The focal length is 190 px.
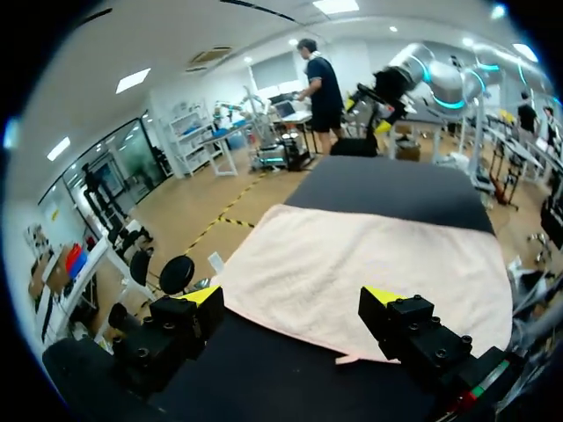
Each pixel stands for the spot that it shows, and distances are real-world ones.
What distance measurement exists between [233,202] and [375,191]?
5.928ft

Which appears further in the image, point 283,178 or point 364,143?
point 283,178

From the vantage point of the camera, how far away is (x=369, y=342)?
230 mm

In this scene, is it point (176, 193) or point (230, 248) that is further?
point (176, 193)

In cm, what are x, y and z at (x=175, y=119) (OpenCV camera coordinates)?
(-211.8, -183.9, 266.3)

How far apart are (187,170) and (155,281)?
2522 millimetres

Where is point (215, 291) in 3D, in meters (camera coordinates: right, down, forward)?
(-0.042, 0.042, 0.095)

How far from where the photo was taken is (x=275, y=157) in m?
2.42

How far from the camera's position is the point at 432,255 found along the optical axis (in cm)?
31.3

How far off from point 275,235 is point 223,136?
2407 mm

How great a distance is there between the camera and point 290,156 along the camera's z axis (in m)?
2.34

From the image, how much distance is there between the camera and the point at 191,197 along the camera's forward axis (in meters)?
2.54

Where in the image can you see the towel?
(369, 265)

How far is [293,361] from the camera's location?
0.24m

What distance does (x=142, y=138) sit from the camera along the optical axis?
9.398 ft

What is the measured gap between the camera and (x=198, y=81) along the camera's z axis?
9.045 feet

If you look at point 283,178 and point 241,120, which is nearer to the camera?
point 283,178

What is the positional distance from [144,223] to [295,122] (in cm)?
272.7
